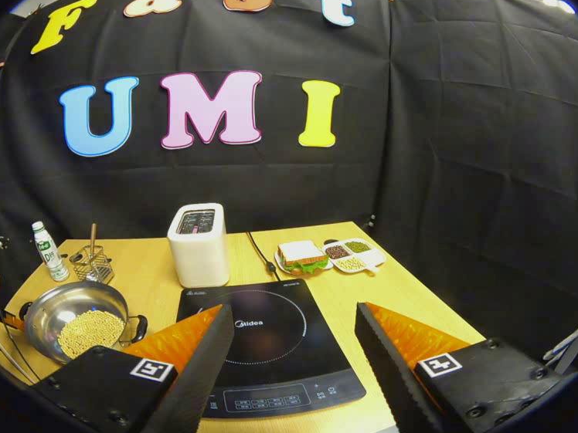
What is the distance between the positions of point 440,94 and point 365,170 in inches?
20.38

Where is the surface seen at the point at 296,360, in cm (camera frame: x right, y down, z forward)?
(1.0, 24.6, 31.1)

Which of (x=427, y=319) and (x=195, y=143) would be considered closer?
(x=427, y=319)

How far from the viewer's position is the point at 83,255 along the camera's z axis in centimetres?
50.6

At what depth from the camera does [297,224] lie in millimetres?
1053

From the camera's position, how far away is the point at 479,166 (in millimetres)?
679

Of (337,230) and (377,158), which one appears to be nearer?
(337,230)

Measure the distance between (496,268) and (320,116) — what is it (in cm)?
97.2

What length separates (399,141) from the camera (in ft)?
3.149

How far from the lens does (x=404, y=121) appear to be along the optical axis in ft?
2.997

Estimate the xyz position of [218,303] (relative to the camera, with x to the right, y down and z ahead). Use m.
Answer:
(-0.135, 0.192, 0.437)

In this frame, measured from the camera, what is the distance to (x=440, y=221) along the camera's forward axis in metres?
0.868

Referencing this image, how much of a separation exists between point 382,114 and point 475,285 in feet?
3.052

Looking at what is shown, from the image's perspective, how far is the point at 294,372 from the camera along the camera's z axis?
289 mm

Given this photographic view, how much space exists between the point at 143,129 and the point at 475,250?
4.315 feet

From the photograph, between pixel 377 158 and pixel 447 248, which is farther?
pixel 377 158

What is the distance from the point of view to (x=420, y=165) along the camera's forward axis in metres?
0.903
